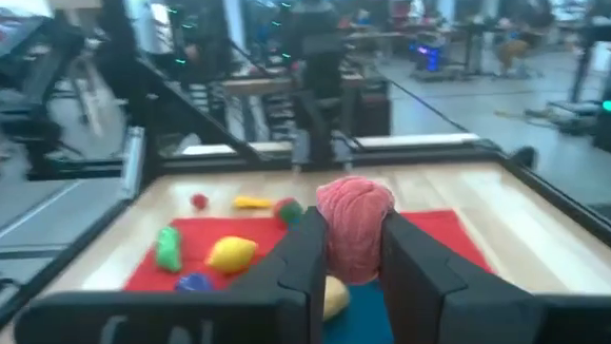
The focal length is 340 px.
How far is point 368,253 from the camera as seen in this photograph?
97mm

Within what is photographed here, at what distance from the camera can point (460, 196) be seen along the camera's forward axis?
0.58m

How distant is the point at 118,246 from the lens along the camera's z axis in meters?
0.50

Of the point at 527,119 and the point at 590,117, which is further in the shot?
the point at 527,119

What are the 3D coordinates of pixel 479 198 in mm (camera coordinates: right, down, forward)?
(293, 45, 565)

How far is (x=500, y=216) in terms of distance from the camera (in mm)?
513

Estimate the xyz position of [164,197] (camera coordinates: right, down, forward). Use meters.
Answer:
(-0.260, 0.048, 0.640)

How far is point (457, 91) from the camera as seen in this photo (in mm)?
4763

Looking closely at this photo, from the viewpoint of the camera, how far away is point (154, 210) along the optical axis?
0.60 metres

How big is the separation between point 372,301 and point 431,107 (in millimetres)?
4331

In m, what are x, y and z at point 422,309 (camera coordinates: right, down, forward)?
(0.024, 0.028, 0.068)

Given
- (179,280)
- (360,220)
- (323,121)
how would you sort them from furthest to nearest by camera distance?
1. (323,121)
2. (179,280)
3. (360,220)

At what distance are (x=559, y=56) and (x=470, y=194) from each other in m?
5.01

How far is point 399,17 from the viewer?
4.47 m

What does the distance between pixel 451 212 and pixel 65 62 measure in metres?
0.86

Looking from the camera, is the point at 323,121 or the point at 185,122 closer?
the point at 323,121

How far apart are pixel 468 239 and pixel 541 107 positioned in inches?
171.29

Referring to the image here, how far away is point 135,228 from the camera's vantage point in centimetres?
54.4

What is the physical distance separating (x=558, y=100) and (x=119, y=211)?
4779 mm

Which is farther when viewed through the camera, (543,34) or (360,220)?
(543,34)

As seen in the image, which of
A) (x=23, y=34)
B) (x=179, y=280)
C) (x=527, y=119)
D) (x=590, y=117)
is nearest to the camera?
(x=179, y=280)

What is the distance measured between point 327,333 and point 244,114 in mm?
1833

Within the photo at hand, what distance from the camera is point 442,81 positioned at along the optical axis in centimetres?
469.9
